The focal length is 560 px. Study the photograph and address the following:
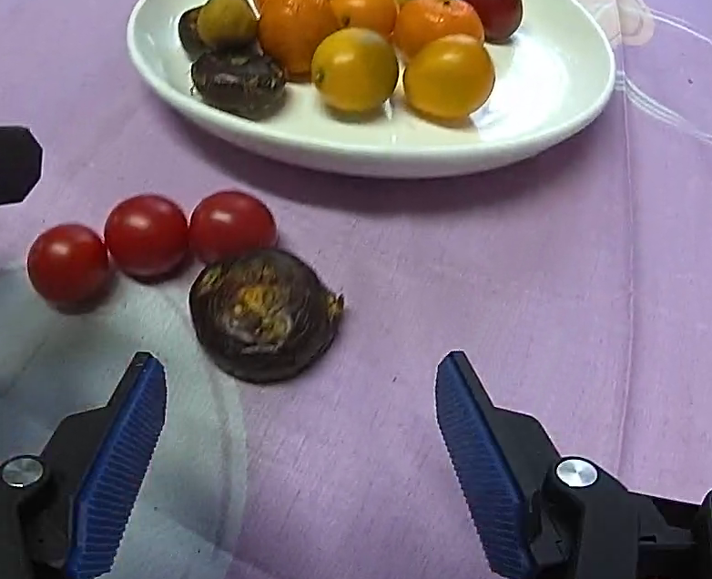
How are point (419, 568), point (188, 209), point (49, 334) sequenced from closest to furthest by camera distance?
point (419, 568) < point (49, 334) < point (188, 209)

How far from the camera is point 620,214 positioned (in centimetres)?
22.4

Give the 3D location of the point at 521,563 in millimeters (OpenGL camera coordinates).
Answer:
(24, -40, -72)

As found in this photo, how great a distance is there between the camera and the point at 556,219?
0.728 feet

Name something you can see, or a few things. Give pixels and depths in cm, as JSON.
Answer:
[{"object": "dark flat fruit", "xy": [264, 314], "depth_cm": 16.5}]

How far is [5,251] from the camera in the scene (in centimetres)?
19.7

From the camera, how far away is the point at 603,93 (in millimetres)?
223

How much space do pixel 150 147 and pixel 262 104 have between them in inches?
2.17

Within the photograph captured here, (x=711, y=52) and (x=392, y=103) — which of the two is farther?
(x=711, y=52)

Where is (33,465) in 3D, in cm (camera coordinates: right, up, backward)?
(-4.9, -2.9, -7.4)

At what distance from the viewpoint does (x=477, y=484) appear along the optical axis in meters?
0.10

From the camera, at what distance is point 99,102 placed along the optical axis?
254 mm

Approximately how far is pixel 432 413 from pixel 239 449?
60 mm

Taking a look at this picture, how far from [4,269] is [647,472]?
24.6 cm

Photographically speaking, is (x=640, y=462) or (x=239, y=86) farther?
(x=239, y=86)

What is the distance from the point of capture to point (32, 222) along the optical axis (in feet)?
0.68

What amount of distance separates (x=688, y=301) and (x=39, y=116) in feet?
1.04

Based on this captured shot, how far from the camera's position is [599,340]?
0.620 feet
